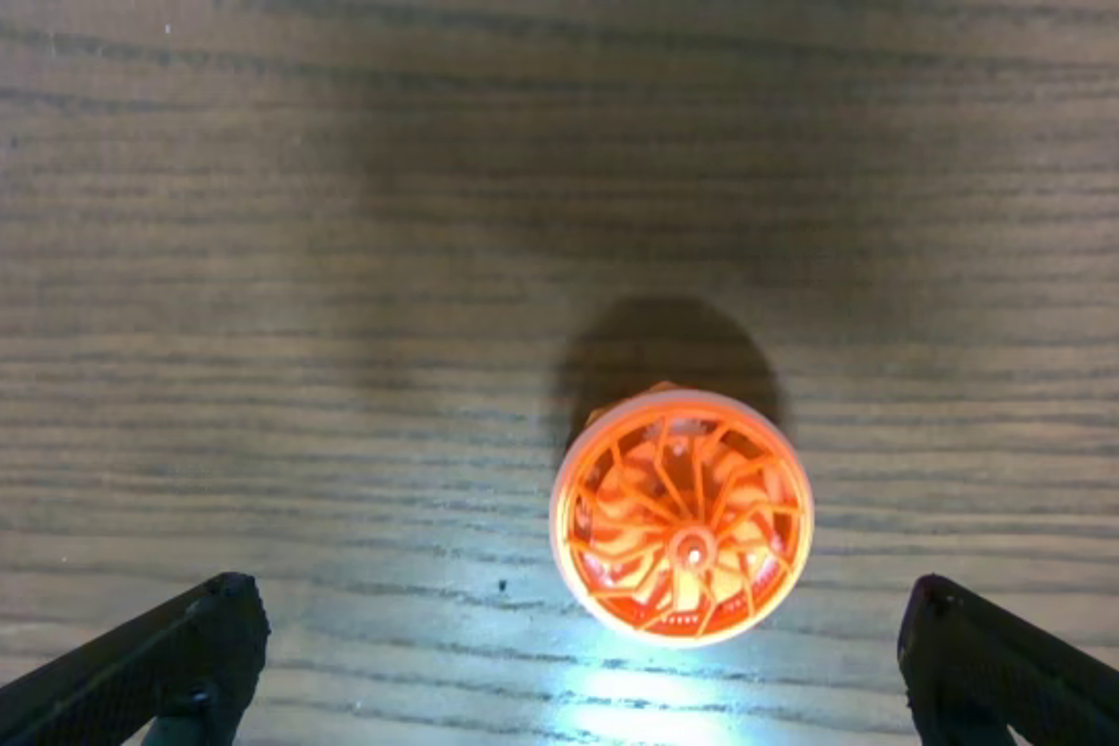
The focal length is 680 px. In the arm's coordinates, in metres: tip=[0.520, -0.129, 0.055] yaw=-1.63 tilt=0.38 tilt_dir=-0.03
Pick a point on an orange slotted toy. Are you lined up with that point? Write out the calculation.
Orange slotted toy: at (682, 508)
Going straight down, the gripper lands at: (568, 532)
Gap right in the image: about 0.021 m
Gap up in the image: about 0.007 m
Image right, in the arm's axes = (cos(yaw), sin(yaw)) = (cos(-1.63), sin(-1.63)) = (-0.059, -0.998)
Image up, in the arm's axes = (-sin(yaw), cos(yaw)) = (0.998, -0.059)
Move = gap right * image right + gap up * image up = 0.021 * (-0.059, -0.998) + 0.007 * (0.998, -0.059) = (0.006, -0.021) m
Target = tip + move = (0.520, -0.129) + (0.006, -0.021) = (0.526, -0.150) m
Distance to move = sqrt(0.006^2 + (-0.021)^2) = 0.022 m
Lined up (within 0.02 m)? 0.022 >= 0.02, so no
